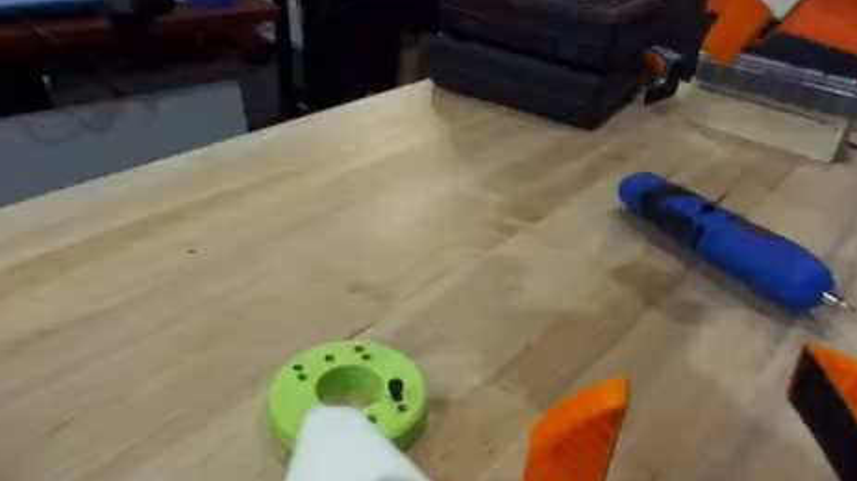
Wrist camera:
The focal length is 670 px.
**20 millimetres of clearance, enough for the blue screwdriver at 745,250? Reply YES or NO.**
NO.

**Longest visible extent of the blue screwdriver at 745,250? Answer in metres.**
0.219 metres.

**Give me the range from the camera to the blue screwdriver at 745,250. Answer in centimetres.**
52.6 centimetres.

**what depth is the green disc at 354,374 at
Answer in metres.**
0.400 metres.

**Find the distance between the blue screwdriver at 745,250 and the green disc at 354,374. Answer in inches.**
12.6 inches.

